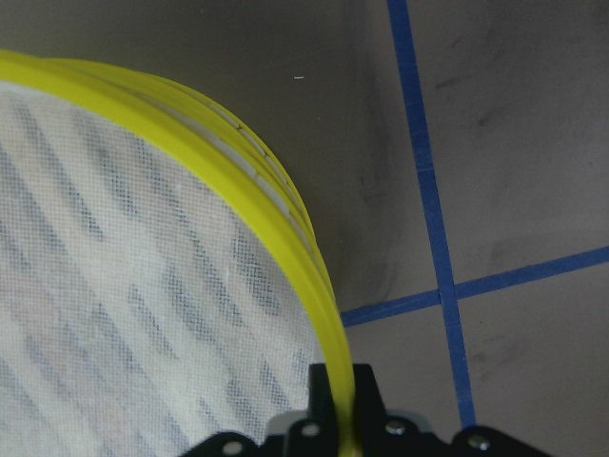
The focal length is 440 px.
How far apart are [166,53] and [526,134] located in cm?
20.0

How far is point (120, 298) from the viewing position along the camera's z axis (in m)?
0.156

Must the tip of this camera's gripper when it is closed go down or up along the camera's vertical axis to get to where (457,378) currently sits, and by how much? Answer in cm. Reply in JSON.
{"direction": "down", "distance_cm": 3.7}

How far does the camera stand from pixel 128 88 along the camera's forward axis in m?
0.113

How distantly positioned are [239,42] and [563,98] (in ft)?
0.589

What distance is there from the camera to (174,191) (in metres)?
0.144

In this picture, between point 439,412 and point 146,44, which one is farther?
point 439,412

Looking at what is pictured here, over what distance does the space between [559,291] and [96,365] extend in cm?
25.6

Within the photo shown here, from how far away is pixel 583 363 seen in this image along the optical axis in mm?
281

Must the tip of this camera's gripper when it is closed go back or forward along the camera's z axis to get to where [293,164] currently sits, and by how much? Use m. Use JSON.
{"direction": "forward", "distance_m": 0.083}

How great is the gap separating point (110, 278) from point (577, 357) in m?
0.279

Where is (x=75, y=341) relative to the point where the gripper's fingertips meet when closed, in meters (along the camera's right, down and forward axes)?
(-0.096, -0.017, 0.000)

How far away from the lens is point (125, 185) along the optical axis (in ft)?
0.472

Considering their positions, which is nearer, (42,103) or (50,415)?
(42,103)

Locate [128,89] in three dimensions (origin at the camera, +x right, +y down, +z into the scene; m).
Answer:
(-0.044, -0.035, 0.110)

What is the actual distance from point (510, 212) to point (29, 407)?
25.3cm

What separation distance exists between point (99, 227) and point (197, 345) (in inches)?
2.10

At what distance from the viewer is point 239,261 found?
15.1 centimetres

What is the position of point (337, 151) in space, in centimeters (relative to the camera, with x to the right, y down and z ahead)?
(1.7, -4.2, 24.3)

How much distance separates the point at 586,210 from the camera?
0.259m

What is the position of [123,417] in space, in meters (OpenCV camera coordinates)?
(-0.069, 0.072, 0.167)

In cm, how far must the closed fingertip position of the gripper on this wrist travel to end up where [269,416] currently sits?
3.1

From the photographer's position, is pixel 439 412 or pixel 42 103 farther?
pixel 439 412

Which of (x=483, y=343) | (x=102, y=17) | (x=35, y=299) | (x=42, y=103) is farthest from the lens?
(x=483, y=343)

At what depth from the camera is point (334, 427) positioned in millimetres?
115

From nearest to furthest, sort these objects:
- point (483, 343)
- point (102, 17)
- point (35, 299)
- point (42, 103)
point (42, 103) → point (35, 299) → point (102, 17) → point (483, 343)

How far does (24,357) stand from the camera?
0.162 meters
